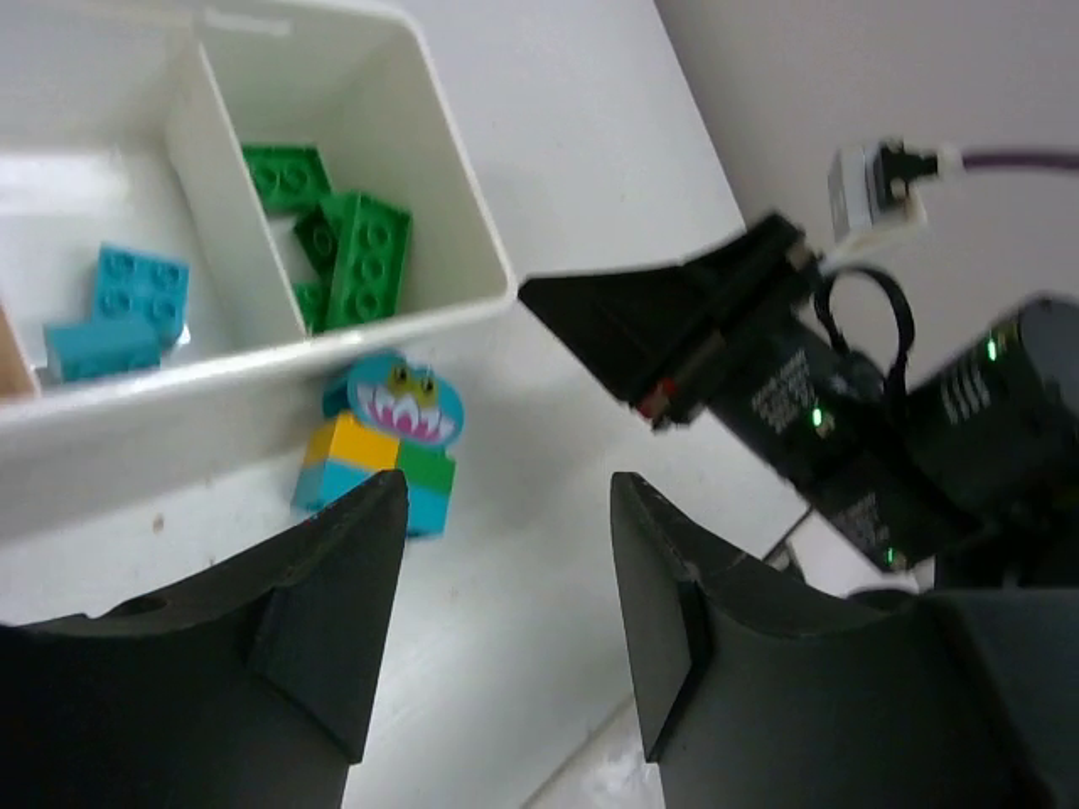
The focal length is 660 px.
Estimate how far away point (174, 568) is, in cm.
26.2
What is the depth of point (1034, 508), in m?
0.233
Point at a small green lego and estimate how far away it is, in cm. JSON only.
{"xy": [312, 294], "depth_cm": 30.1}
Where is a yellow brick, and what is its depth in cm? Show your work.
Position in the image: (343, 439)
Endpoints: (313, 436), (398, 445)
Size in the image = √((398 - 313)² + (445 - 436)²) = 85 px
Real size ≈ 3.8 cm
Distance from the camera = focal length · real size / size in the image = 660 · 3.8 / 85 = 29.5 cm
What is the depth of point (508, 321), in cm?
41.0
